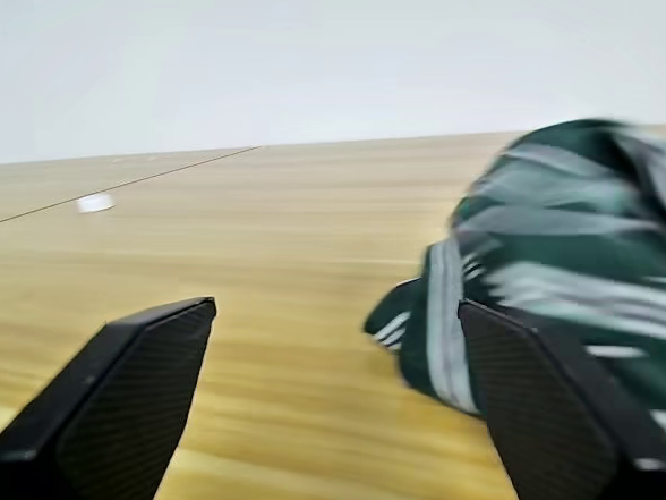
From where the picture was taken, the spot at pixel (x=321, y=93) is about 574 mm away.
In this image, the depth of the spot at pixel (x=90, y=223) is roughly 372 mm.
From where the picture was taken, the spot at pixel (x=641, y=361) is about 96 mm away.
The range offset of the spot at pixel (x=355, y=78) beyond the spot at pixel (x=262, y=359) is 385 mm.
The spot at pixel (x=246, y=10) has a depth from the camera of 535 mm.
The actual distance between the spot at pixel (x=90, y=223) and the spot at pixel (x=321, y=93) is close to 389 mm.
